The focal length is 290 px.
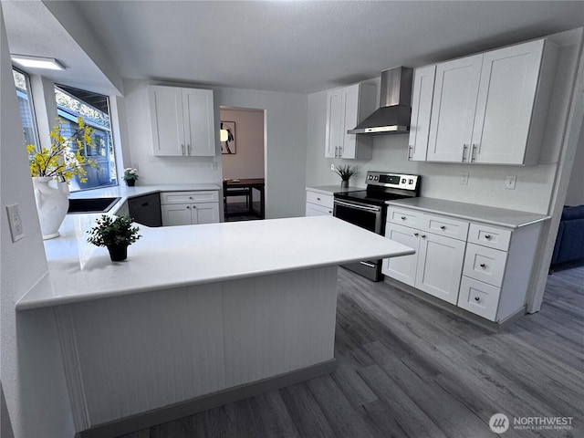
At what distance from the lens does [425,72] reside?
292 cm

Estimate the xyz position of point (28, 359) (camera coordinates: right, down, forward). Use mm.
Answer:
(-935, 497, 1033)

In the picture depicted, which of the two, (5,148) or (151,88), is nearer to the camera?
(5,148)

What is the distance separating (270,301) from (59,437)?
1046 millimetres

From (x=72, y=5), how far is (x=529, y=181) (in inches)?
145

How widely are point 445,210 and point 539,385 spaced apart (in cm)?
140

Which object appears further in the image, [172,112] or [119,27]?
[172,112]

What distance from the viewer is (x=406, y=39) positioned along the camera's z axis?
2516 mm

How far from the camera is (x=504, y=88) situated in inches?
92.9

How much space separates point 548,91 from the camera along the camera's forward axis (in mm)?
2312

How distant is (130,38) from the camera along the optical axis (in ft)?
8.47

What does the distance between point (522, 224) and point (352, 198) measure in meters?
1.65

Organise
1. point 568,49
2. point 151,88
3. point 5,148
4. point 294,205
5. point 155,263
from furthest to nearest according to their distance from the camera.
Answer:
point 294,205 > point 151,88 > point 568,49 > point 155,263 > point 5,148

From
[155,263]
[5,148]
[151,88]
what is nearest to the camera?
[5,148]

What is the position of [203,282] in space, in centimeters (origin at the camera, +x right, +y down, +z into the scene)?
(-36, 26, 117)

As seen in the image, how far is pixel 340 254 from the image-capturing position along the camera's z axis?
1.50 m

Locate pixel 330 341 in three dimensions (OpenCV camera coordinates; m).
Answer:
(0.25, 0.79, 1.87)

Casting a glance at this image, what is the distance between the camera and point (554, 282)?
3.40m

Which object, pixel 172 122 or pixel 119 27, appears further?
pixel 172 122

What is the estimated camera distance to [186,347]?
59.2 inches

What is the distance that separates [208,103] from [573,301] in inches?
194

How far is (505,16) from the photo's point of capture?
205cm

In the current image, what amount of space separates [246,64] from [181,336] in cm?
300
